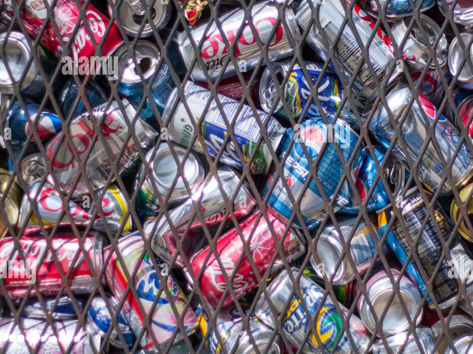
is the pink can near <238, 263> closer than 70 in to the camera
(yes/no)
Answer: yes
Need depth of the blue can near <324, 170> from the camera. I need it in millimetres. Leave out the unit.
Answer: 839
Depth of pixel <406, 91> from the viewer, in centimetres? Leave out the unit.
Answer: 84.3
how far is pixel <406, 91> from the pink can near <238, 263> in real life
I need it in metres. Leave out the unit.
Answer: 0.234
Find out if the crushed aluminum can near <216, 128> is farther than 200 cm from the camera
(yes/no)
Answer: no
